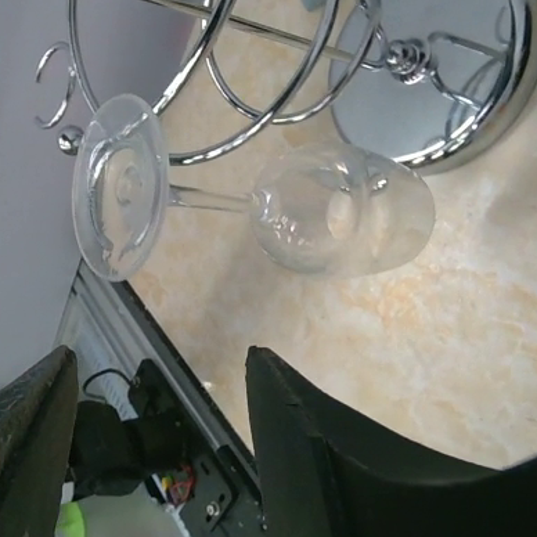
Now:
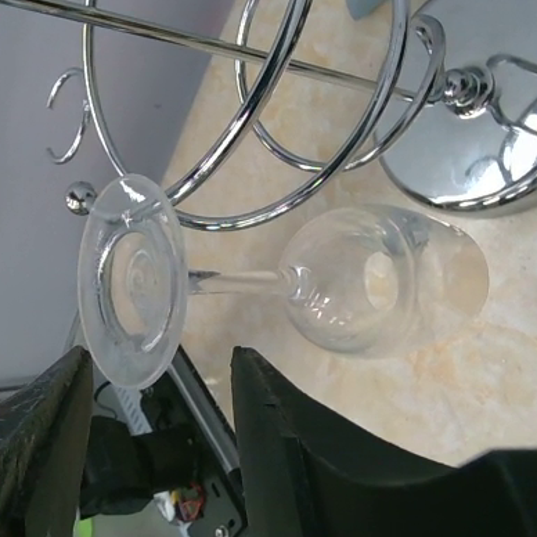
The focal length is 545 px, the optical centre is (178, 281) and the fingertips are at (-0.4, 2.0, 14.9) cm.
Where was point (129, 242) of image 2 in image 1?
[119, 158]
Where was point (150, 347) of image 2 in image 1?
[140, 240]
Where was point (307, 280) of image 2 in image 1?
[274, 205]
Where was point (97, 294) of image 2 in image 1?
[90, 210]
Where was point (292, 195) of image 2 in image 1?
[253, 125]
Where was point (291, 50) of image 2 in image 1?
out of view
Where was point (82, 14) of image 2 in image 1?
out of view
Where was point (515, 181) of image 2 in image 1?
[455, 137]
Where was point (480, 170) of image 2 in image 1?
[426, 131]
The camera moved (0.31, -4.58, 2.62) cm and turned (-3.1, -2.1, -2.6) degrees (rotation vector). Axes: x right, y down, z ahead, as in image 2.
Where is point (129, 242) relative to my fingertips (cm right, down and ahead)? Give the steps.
Same point in image 1: (119, 158)
Lens distortion: small
With the camera's turn undone = (119, 158) rotated by (3.1, 2.1, 2.6) degrees = (145, 125)
Disparity in y = 125 − 242 = -117 px
Pixels from centre = 125 − 281 = -156 px
Depth = (focal length × move down − pixels from centre × move ahead) ÷ disparity = (545 × (-4.58) − (-156) × 2.62) ÷ (-117) = (-2496.1 − (-408.72)) ÷ (-117) = -2087.38 ÷ (-117) = 17.8 cm
Right of the camera = (x − centre x) × depth ÷ focal length = (129 − 178) × 17.8 ÷ 545 = -1.6 cm
Down from the camera = (y − centre y) × depth ÷ focal length = (242 − 281) × 17.8 ÷ 545 = -1.3 cm
From the fingertips = (right, down, depth) − fingertips = (-1.6, -1.3, 17.8) − (-0.4, 2.0, 14.9) = (-1.2, -3.3, 2.9) cm
Between the fingers? no
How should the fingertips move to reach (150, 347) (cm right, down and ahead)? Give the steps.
Same point in image 1: (140, 240)
Lens distortion: small
With the camera's turn undone = (140, 240) rotated by (3.1, 2.1, 2.6) degrees = (162, 209)
Disparity in y = 209 − 347 = -138 px
Pixels from centre = 209 − 281 = -72 px
Depth = (focal length × move down − pixels from centre × move ahead) ÷ disparity = (545 × (-4.58) − (-72) × 2.62) ÷ (-138) = (-2496.1 − (-188.64)) ÷ (-138) = -2307.46 ÷ (-138) = 16.7 cm
Right of the camera = (x − centre x) × depth ÷ focal length = (150 − 178) × 16.7 ÷ 545 = -0.9 cm
Down from the camera = (y − centre y) × depth ÷ focal length = (347 − 281) × 16.7 ÷ 545 = 2.0 cm
From the fingertips = (right, down, depth) − fingertips = (-0.9, 2.0, 16.7) − (-0.4, 2.0, 14.9) = (-0.5, 0.0, 1.8) cm
Between the fingers? maybe
